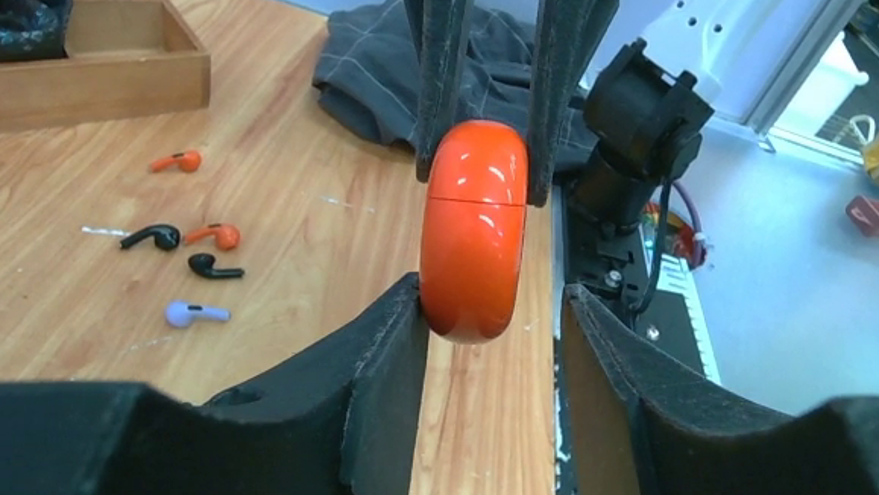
Q: Determine the physical width of the orange charging case.
A) 0.019 m
B) 0.034 m
A: A
Q: How long is the orange charging case in actual size?
A) 0.045 m
B) 0.028 m
A: A
Q: Camera distance of the orange charging case?
A) 0.110 m
B) 0.075 m
A: A
